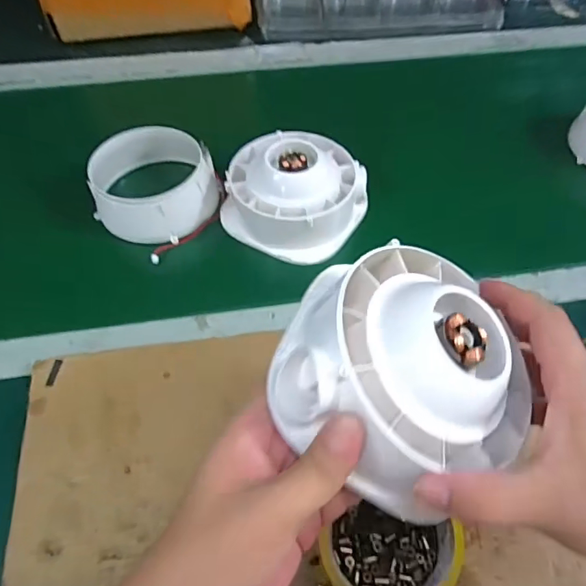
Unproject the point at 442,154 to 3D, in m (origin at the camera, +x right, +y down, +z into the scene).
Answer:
(0.267, -0.242, 0.891)

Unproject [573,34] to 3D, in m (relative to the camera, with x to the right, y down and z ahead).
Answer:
(0.418, -0.381, 0.742)

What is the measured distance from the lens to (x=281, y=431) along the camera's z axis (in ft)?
0.794

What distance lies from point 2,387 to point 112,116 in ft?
1.505

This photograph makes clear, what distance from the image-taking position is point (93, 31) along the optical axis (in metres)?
0.754

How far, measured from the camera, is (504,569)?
0.322 m

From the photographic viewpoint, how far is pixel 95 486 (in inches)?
14.67

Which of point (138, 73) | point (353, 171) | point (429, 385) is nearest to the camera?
point (429, 385)

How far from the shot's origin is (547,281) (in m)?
0.478

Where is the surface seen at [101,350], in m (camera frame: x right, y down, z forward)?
(-0.163, 0.051, 0.442)

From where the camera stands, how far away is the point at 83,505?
1.193ft

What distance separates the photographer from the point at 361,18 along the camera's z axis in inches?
30.33

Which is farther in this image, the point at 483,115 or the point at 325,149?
the point at 483,115

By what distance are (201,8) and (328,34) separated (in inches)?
7.09

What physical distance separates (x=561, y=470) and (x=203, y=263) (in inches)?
17.04

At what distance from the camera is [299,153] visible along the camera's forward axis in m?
0.508

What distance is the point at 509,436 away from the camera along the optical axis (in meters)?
0.247

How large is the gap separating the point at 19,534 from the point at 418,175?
0.798 metres

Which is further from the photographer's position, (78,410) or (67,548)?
(78,410)

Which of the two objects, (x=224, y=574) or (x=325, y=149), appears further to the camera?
(x=325, y=149)

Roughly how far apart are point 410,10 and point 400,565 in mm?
766

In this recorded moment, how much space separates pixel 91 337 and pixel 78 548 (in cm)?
18.0

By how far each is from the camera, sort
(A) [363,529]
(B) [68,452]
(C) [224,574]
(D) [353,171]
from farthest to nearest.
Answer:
(D) [353,171], (B) [68,452], (A) [363,529], (C) [224,574]
